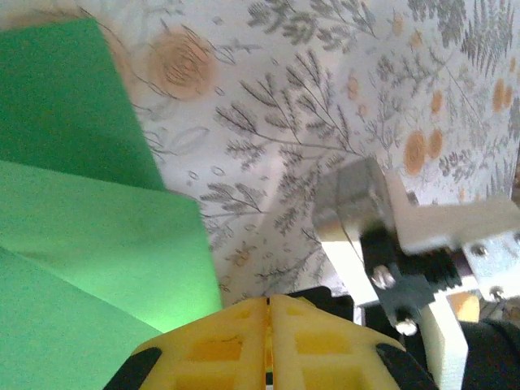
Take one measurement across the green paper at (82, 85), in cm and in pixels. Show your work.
True span ≈ 5.3 cm
Edges: (82, 19), (82, 175)
Apparent span = 175 − 19 = 156 px
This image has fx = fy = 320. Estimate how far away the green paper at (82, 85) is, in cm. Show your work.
Depth = focal length × true span / apparent span = 320 × 5.3 / 156 = 10.9 cm
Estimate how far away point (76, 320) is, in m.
0.122
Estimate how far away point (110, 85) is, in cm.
11.6
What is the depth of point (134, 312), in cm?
13.6
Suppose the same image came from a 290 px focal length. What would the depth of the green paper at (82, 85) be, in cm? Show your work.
Depth = focal length × true span / apparent span = 290 × 5.3 / 156 = 9.9 cm
